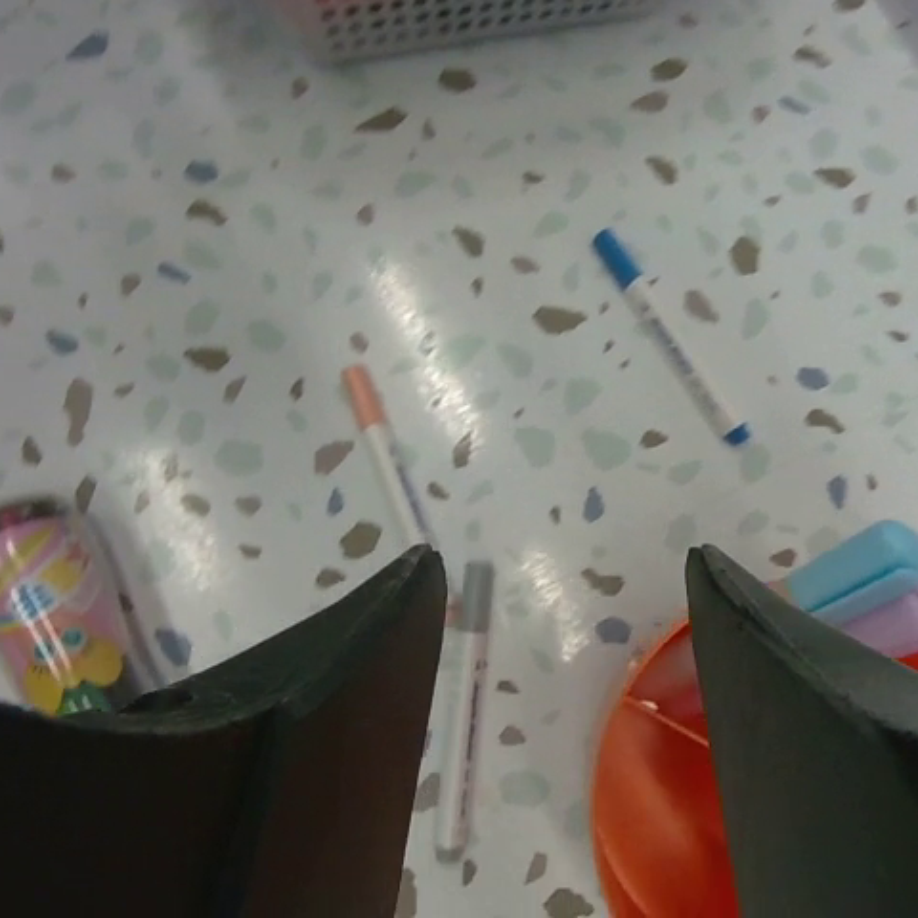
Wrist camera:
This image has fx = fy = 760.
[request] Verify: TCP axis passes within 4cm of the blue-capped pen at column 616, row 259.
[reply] no
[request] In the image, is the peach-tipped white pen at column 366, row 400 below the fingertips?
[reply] no
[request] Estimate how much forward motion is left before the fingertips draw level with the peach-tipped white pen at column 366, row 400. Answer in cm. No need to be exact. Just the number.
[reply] 16
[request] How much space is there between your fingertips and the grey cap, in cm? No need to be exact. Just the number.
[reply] 19
